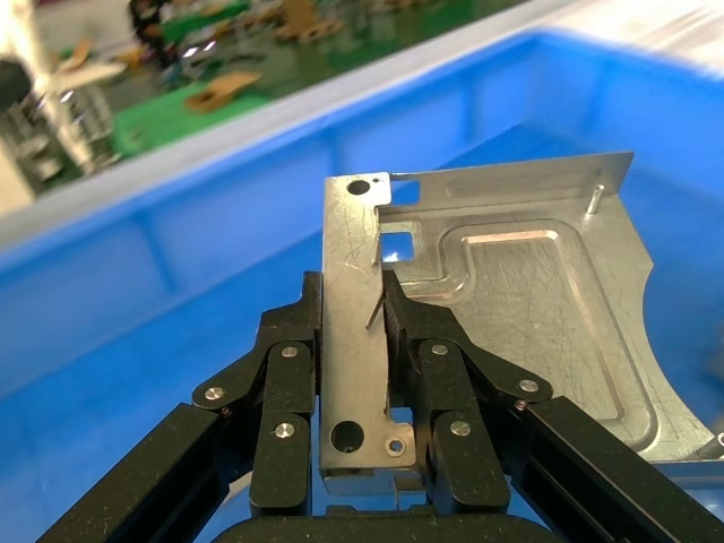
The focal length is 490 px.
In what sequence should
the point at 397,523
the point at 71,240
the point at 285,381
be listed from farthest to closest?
the point at 71,240 > the point at 285,381 > the point at 397,523

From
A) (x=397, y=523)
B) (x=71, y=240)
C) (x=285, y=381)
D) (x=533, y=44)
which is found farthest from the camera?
(x=533, y=44)

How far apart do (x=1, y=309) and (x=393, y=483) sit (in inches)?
8.37

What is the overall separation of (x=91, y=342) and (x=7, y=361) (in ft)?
0.136

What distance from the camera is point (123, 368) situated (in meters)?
0.258

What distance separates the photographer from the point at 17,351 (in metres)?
0.242

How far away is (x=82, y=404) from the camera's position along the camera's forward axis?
24.2 centimetres

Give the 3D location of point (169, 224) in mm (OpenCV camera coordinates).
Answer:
(-107, -26, 264)

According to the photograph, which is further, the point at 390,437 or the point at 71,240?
the point at 71,240

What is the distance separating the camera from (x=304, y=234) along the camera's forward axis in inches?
13.00

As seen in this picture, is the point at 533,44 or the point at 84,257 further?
the point at 533,44

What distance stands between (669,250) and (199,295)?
0.283 metres

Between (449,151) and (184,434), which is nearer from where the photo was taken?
(184,434)

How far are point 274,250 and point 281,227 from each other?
1.6cm

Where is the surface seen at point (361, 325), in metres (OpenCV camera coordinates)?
(-0.001, 0.017, 0.154)

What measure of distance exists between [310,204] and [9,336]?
0.187m

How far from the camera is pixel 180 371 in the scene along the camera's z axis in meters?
0.255

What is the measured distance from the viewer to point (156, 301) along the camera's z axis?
28.2cm

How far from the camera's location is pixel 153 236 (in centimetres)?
26.1

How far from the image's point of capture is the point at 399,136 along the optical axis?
0.346 meters

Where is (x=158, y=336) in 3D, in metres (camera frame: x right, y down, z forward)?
(-0.117, 0.038, 0.273)

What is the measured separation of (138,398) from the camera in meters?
0.243

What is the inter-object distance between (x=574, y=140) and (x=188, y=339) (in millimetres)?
326
